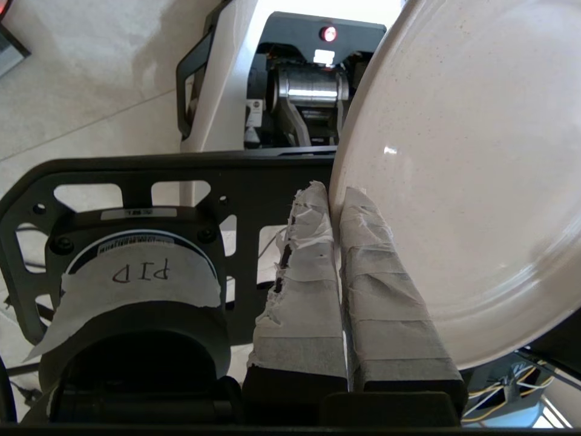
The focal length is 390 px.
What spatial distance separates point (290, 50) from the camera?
79.5 cm

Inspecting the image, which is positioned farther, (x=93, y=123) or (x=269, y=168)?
(x=93, y=123)

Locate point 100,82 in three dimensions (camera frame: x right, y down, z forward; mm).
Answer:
(-445, -318, 933)

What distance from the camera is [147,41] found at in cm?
91.5

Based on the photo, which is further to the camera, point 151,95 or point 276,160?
point 151,95

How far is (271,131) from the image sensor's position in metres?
0.90

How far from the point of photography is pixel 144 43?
91.6 centimetres

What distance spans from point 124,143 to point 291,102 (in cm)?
45.6

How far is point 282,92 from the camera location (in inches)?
33.92

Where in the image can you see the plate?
(506, 169)

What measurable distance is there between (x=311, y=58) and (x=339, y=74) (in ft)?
0.27

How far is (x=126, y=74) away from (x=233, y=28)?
0.34 meters

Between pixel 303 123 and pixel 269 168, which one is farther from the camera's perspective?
pixel 303 123

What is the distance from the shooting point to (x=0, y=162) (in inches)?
38.14

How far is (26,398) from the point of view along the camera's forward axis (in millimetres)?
1343

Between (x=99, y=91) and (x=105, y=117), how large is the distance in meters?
0.06

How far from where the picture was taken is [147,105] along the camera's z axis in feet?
3.24

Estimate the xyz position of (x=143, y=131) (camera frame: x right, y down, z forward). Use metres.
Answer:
(-0.375, -0.222, 1.016)
